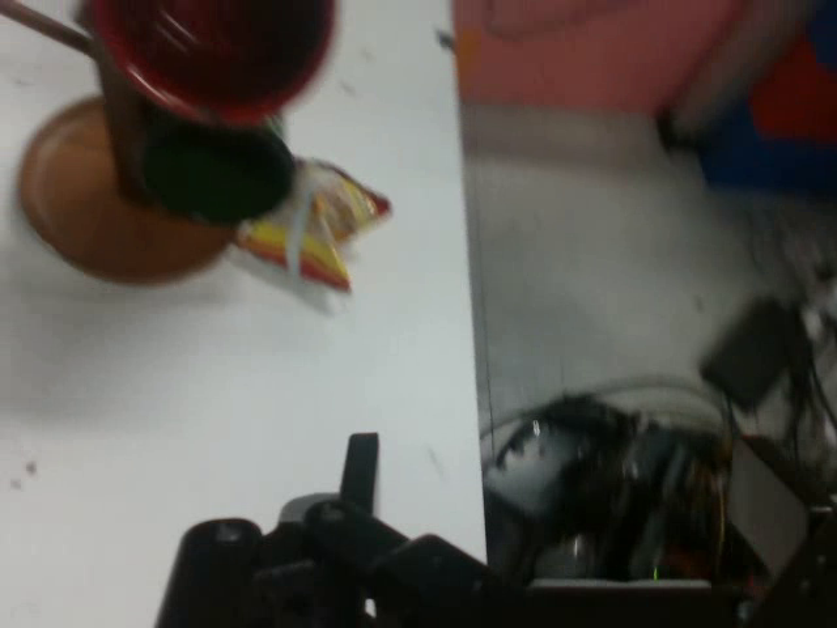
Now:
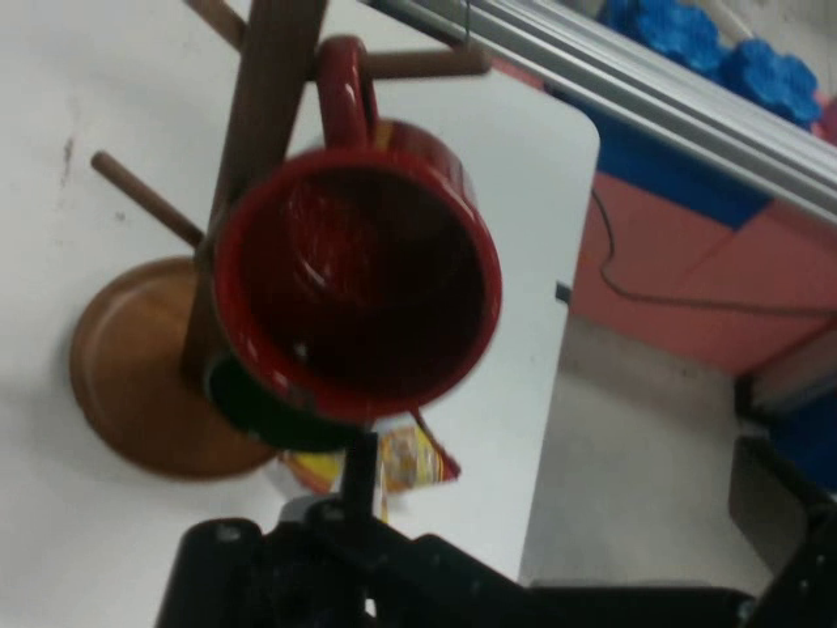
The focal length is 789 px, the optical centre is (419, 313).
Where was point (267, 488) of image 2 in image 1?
[235, 272]
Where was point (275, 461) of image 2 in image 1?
[233, 247]
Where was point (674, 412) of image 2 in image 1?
[606, 165]
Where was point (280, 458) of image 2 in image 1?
[237, 243]
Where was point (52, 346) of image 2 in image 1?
[3, 202]
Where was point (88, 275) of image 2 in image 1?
[10, 137]
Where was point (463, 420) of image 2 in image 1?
[386, 173]
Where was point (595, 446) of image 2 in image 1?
[542, 215]
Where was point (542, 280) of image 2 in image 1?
[424, 36]
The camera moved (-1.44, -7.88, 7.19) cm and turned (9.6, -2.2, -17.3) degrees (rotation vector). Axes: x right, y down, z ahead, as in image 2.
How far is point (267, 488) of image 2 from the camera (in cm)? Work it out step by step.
In image 1: (235, 272)
Lens distortion: small
Corrected for the turn = (235, 272) rotated by (-9.6, 2.2, 17.3) degrees = (267, 354)
Parallax in y = 354 - 488 = -134 px
Pixels from centre = 354 - 313 = 41 px
Depth = (focal length × move down - pixels from centre × move ahead) / parallax = (789 × (-7.88) - 41 × 7.19) / (-134) = (-6217.32 - 294.79) / (-134) = -6512.11 / (-134) = 48.6 cm
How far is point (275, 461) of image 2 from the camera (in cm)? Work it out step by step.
In image 1: (233, 247)
Lens distortion: small
Corrected for the turn = (233, 247) rotated by (-9.6, 2.2, 17.3) degrees = (273, 330)
Parallax in y = 330 - 461 = -131 px
Pixels from centre = 330 - 313 = 17 px
Depth = (focal length × move down - pixels from centre × move ahead) / parallax = (789 × (-7.88) - 17 × 7.19) / (-131) = (-6217.32 - 122.23) / (-131) = -6339.55 / (-131) = 48.4 cm
